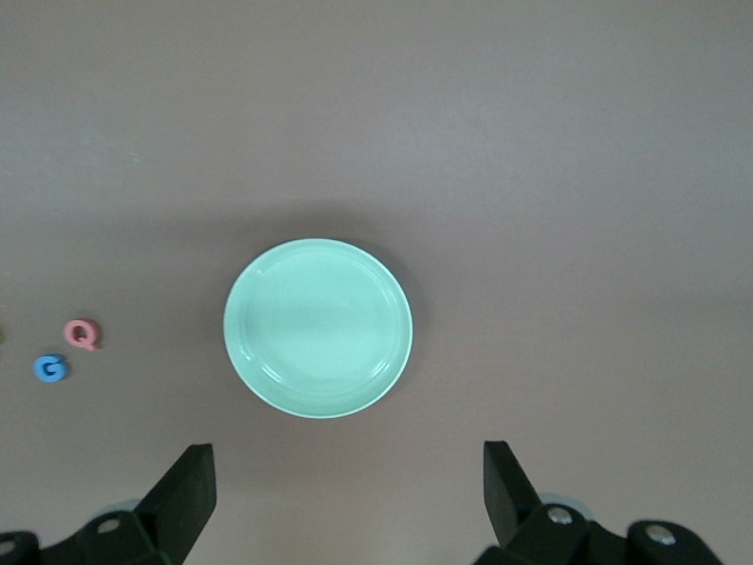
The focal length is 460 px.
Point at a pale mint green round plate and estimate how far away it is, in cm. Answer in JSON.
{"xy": [320, 324], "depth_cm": 49.9}
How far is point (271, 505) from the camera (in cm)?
55.1
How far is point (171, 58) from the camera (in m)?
0.445
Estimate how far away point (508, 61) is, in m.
0.444
